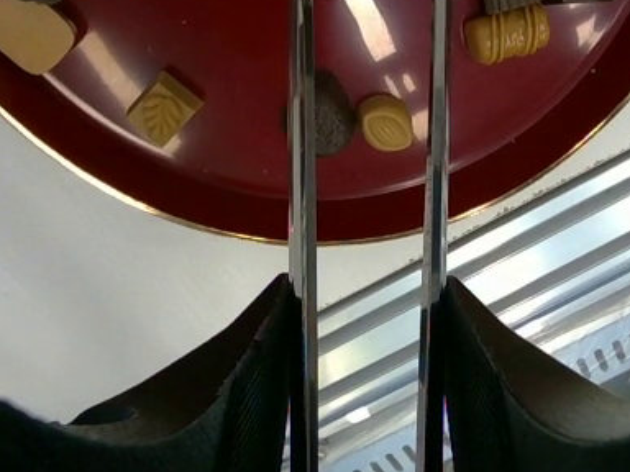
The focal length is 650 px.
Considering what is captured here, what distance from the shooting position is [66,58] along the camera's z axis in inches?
10.08

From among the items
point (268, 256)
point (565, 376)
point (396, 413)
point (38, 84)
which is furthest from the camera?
point (396, 413)

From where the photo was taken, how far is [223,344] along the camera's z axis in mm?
103

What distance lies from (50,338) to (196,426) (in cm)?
28.1

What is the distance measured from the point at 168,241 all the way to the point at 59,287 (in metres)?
0.056

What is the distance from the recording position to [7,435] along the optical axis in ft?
0.119

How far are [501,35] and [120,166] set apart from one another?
0.160 meters

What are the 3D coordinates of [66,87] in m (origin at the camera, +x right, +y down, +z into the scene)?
(-0.097, -0.059, 0.261)

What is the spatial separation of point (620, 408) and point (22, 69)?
246 mm

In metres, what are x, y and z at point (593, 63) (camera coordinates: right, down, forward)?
(0.120, -0.075, 0.266)

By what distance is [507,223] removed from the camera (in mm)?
307

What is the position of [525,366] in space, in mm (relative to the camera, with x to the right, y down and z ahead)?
(30, 19, 90)

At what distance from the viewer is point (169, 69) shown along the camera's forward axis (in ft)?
0.859

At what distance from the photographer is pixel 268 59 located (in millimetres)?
261

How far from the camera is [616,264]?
0.320 m

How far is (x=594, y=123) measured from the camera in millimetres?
258

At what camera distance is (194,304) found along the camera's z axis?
0.318 meters

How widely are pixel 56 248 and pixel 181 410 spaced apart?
0.245 meters

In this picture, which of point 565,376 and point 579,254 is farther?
point 579,254

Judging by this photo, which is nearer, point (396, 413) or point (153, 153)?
point (153, 153)

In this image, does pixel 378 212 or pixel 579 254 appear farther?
pixel 579 254

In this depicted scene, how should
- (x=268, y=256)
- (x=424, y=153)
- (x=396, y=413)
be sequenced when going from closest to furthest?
(x=424, y=153) → (x=268, y=256) → (x=396, y=413)

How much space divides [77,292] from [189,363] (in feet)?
0.772
